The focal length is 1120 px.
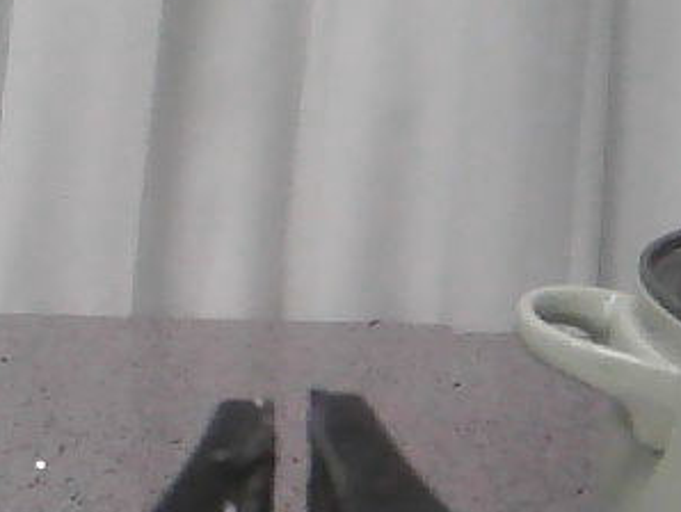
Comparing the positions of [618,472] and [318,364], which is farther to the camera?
[318,364]

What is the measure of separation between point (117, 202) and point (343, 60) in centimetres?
16.7

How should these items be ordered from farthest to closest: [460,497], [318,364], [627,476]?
[318,364], [460,497], [627,476]

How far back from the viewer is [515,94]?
0.688 metres

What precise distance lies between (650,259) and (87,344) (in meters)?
0.376

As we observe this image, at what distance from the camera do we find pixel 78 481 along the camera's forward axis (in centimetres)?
49.0

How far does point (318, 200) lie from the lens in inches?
28.36

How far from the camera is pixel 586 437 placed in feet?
1.889

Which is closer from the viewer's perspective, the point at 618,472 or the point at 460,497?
the point at 618,472

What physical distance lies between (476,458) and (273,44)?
11.76 inches

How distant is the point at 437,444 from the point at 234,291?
0.713 feet

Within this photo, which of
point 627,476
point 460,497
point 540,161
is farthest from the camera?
point 540,161

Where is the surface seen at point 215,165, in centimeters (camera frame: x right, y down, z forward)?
(-7.9, -5.7, 71.1)

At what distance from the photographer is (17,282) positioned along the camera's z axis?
70.2cm

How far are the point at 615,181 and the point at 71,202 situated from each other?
0.345 meters

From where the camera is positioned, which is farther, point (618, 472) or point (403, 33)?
point (403, 33)

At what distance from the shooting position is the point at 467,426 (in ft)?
1.895

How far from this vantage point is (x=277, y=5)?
0.699 metres

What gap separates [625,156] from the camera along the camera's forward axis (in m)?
0.727

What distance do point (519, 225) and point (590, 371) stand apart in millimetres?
399

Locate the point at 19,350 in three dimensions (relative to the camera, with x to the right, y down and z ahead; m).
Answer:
(-0.182, 0.054, 0.636)

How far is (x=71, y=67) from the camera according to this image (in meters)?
0.671

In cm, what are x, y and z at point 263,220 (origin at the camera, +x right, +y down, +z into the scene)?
(-5.0, -2.3, 72.5)
